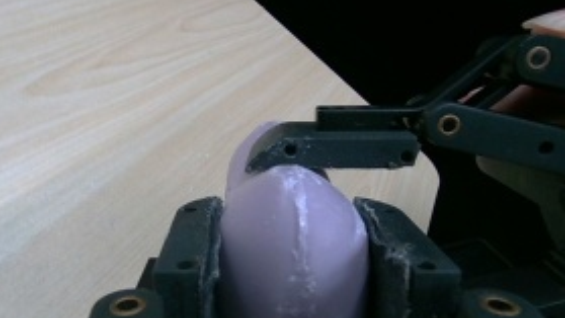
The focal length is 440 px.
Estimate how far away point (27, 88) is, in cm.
23.9
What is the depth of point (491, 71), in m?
0.10
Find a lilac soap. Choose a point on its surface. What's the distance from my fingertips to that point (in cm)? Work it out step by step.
Where the fingertips would meet: at (288, 231), depth ~ 11.4 cm
Lilac soap: at (294, 237), depth ~ 7.8 cm
Ahead = object depth - fingertip depth = 7.8 - 11.4 = -3.6 cm
Right of the fingertips ~ -0.2 cm
Down from the fingertips ~ -0.1 cm
Total distance = sqrt(ahead**2 + right**2 + down**2) = sqrt((-3.6)**2 + (-0.2)**2 + (-0.1)**2) = 3.6 cm
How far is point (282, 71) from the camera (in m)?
0.41
